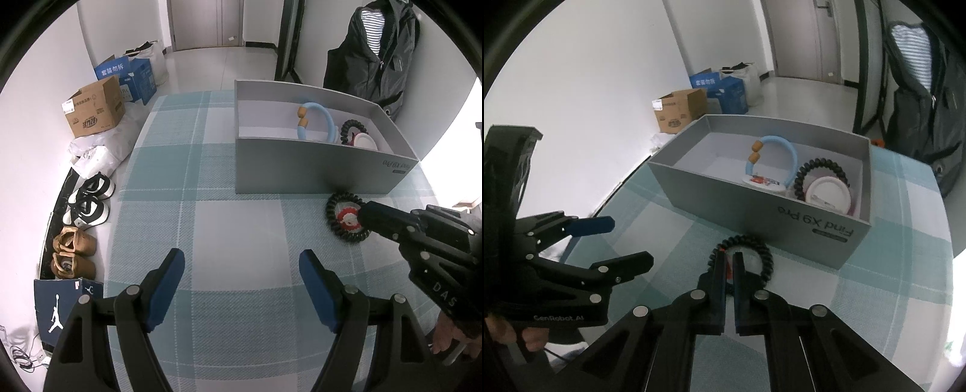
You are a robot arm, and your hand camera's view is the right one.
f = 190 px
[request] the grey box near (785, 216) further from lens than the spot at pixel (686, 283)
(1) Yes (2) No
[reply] 2
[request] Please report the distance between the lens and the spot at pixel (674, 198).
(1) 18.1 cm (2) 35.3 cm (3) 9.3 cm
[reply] 1
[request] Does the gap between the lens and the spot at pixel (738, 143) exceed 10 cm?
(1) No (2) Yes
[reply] 2
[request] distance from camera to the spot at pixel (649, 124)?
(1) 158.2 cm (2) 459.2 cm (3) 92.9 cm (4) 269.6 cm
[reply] 3
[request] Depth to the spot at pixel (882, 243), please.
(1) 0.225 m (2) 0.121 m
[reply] 2
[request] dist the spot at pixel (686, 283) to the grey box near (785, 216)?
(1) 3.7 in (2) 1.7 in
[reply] 1
